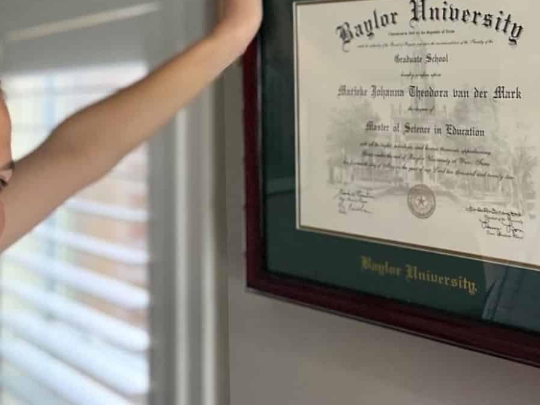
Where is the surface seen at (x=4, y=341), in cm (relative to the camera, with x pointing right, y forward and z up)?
(-70, 230, -37)

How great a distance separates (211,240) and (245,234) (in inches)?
27.7

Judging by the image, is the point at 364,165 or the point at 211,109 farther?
the point at 211,109

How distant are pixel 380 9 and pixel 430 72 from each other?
67 mm

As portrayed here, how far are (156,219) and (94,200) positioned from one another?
273mm

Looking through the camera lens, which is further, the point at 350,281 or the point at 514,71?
the point at 350,281

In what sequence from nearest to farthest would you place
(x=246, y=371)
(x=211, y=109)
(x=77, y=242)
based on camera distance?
(x=246, y=371) → (x=211, y=109) → (x=77, y=242)

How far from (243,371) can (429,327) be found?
29cm

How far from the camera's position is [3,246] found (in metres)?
1.15

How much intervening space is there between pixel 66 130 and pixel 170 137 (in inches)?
19.5

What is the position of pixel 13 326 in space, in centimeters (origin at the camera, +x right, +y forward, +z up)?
(-64, 219, -31)

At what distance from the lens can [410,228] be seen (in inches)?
26.8

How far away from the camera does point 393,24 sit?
2.20ft

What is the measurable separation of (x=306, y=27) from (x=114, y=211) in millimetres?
1104

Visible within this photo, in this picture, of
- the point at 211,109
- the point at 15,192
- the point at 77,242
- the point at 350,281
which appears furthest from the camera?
the point at 77,242

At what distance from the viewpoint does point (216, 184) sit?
1510mm

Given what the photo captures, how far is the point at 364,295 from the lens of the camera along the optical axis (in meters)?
0.72

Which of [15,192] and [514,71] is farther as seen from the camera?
[15,192]

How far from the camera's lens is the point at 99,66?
5.91 ft

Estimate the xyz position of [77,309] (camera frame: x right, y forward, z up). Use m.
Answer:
(-0.42, 1.92, -0.24)

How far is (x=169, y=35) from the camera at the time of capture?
62.2 inches

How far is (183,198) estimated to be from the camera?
157 centimetres

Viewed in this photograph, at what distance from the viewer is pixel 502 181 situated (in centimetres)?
62
